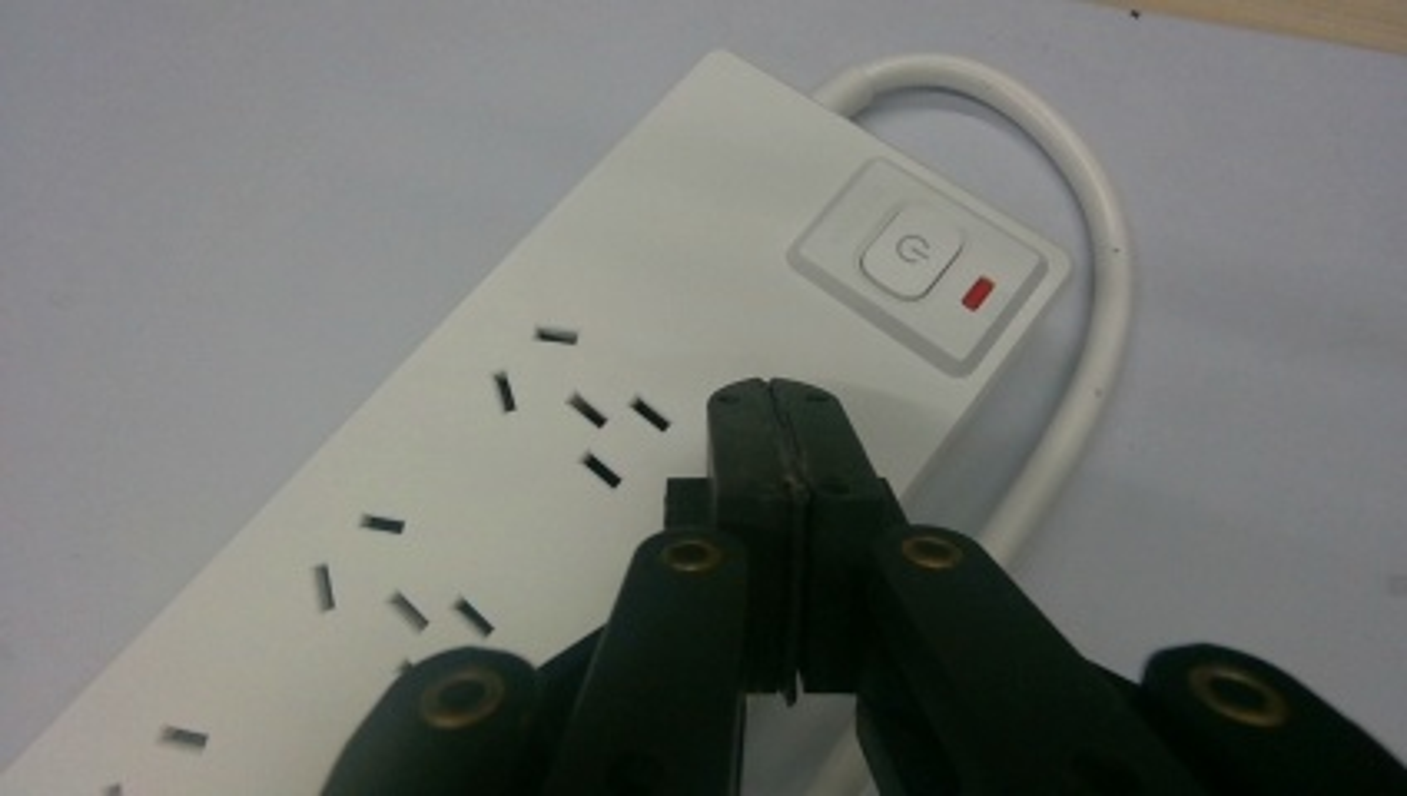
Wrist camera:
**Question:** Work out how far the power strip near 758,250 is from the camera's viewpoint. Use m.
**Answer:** 0.13 m

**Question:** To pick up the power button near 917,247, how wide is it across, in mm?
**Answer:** 12 mm

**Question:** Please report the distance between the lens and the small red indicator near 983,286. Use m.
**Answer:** 0.12 m

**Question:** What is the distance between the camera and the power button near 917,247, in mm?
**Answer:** 126 mm

